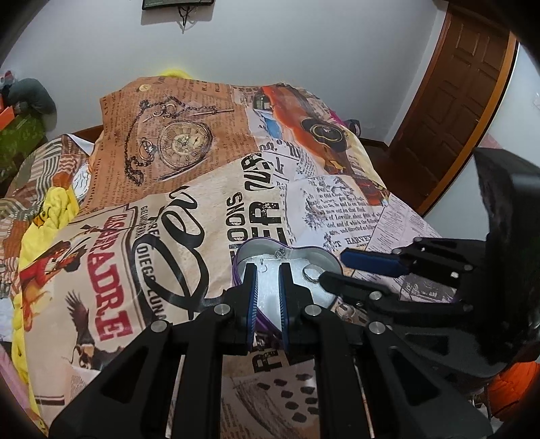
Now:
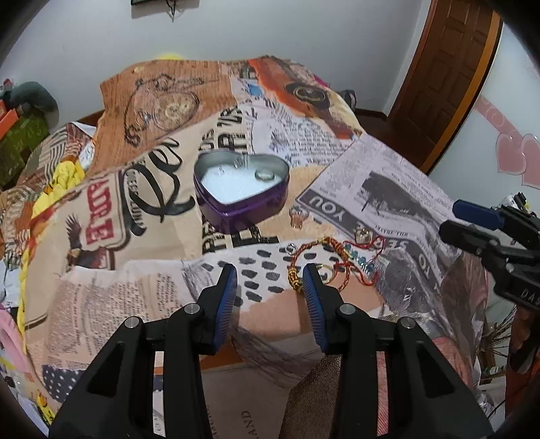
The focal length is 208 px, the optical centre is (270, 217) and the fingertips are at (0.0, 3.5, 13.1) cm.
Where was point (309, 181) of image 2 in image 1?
[352, 269]
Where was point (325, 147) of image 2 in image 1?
[360, 219]
